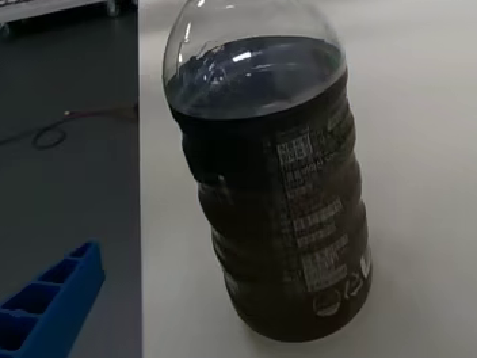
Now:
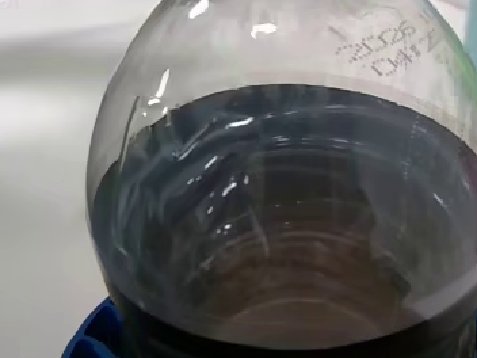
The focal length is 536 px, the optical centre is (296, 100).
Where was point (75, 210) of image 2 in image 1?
hidden
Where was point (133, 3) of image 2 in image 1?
out of view
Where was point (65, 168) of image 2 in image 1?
hidden
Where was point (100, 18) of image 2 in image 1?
out of view
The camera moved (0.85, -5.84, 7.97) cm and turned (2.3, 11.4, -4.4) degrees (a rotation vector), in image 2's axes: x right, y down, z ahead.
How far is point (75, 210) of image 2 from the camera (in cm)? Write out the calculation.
Same point in image 1: hidden, so can't triangulate
Depth ≈ 34.0 cm
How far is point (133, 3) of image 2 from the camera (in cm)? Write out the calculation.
Same point in image 1: out of view, so can't triangulate
Depth ≈ 74.0 cm
